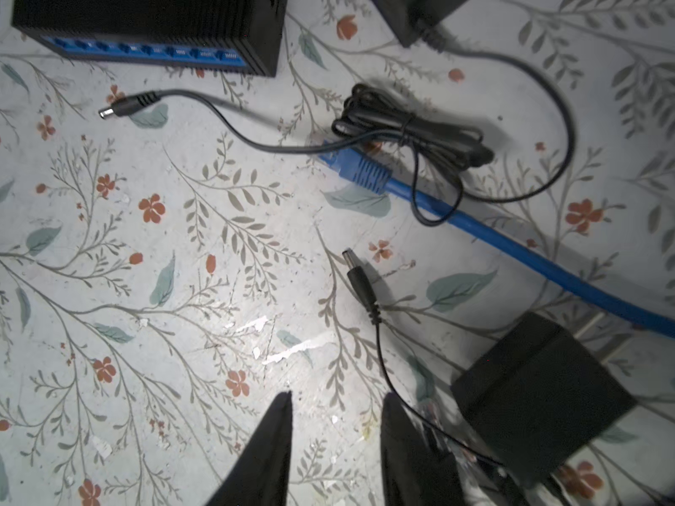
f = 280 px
Estimate the distance between the camera and pixel x=621, y=341. (in centimetres) Tell me briefly. -> Roughly 12.0 cm.
Estimate how far the plug near x=358, y=281 lies from pixel x=621, y=341 in the physical scene. (in centimetres) Tell me briefly. -> Looks like 11.3 cm.
How far away from the viewer does the plug near x=358, y=281 sit (centimetres)? Tell me briefly. -> That's 13.4 cm.
I need to know which is nearer the camera, pixel x=494, y=181 or pixel x=252, y=126. Tell me briefly. -> Pretty sure it's pixel x=494, y=181.
Distance from camera: which is greater, pixel x=248, y=22 or pixel x=78, y=131? Tell me briefly. -> Pixel x=78, y=131, I'd say.
I want to know how far pixel x=296, y=410 is from the camera. (in centimetres) Tell me briefly. -> 14.9 cm from the camera.
